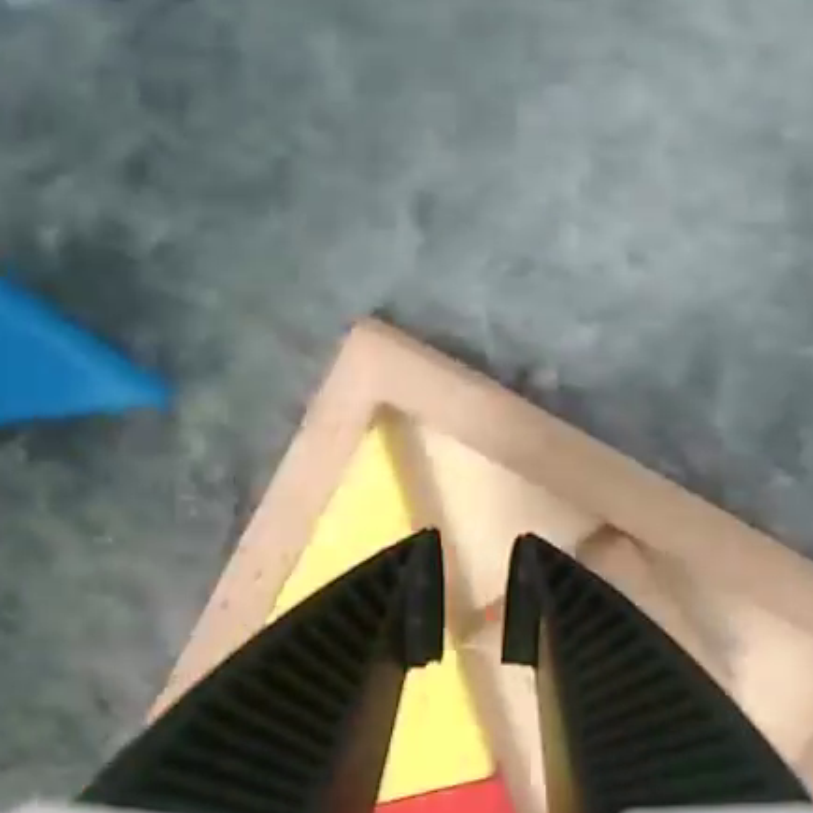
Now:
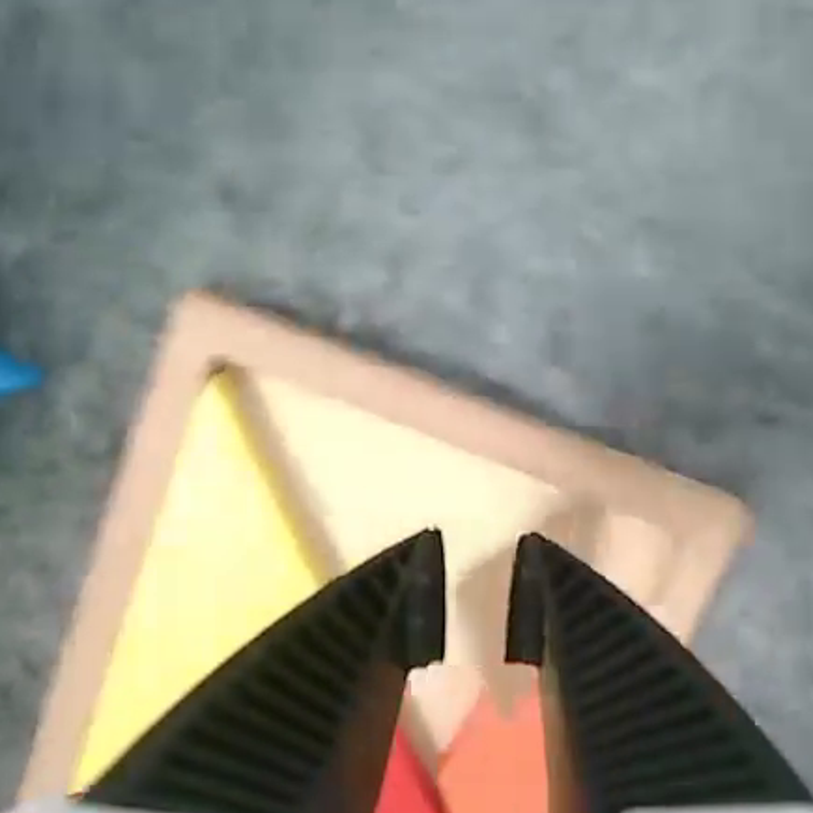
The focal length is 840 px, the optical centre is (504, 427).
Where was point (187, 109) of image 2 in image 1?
[395, 96]
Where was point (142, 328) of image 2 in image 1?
[300, 349]
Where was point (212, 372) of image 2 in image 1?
[376, 421]
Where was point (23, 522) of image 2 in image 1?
[121, 545]
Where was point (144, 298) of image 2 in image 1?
[305, 315]
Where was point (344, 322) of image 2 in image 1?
[537, 379]
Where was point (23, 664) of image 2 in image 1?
[98, 696]
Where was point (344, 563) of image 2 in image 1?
[482, 645]
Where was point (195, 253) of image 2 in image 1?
[373, 271]
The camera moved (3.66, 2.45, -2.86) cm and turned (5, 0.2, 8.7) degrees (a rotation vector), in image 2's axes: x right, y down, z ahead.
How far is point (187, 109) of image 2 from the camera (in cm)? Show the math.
Match in image 1: (395, 96)
Lens distortion: small
Without the rotation = (395, 96) rotated by (-5, -0.2, -8.7) degrees = (353, 197)
Parallax in x = 353 − 187 = 166 px
Pixels from centre = 353 − 504 = -151 px
Depth = (focal length × move right − pixels from centre × move ahead) / parallax = (840 × 3.66 − (-151) × (-2.86)) / 166 = (3074.4 − 431.86) / 166 = 2642.54 / 166 = 15.9 cm
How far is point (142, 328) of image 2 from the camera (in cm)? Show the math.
Match in image 1: (300, 349)
Lens distortion: small
Without the rotation = (300, 349) rotated by (-5, -0.2, -8.7) degrees = (294, 454)
Parallax in x = 294 − 142 = 152 px
Pixels from centre = 294 − 504 = -210 px
Depth = (focal length × move right − pixels from centre × move ahead) / parallax = (840 × 3.66 − (-210) × (-2.86)) / 152 = (3074.4 − 600.6) / 152 = 2473.8 / 152 = 16.3 cm
